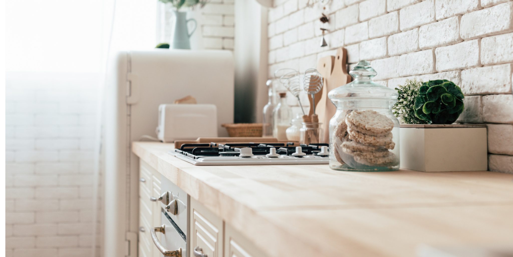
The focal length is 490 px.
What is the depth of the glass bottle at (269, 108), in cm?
256.1
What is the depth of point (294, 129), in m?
2.08
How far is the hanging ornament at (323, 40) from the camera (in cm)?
214.8
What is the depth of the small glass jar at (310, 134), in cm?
189.7
